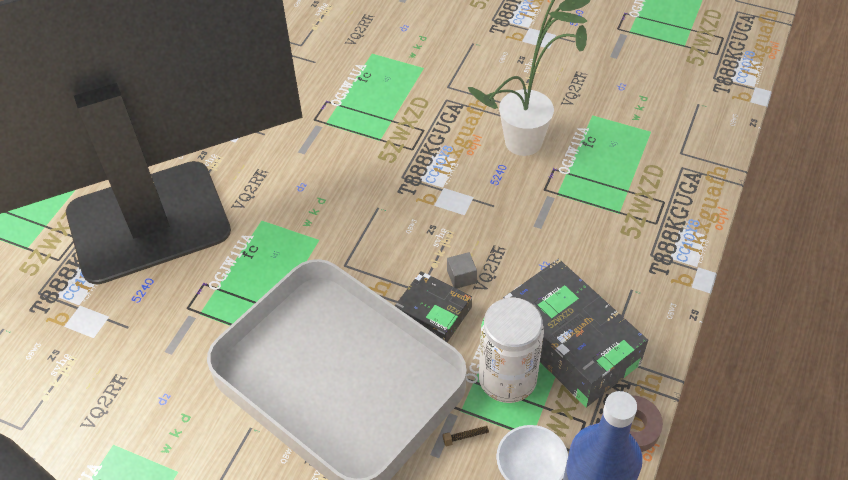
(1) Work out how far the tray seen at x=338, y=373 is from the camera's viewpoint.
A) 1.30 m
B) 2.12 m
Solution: A)
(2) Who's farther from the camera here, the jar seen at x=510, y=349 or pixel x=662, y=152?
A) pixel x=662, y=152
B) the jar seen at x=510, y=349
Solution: A)
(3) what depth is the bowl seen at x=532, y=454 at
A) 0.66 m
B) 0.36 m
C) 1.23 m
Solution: C)
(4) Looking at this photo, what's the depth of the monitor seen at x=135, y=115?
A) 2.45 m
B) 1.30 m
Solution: B)
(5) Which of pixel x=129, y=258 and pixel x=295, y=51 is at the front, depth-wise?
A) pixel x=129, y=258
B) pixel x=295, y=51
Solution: A)
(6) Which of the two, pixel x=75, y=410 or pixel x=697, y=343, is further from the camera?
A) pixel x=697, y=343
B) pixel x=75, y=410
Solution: A)
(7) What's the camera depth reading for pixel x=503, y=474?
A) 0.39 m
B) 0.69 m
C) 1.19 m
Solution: C)
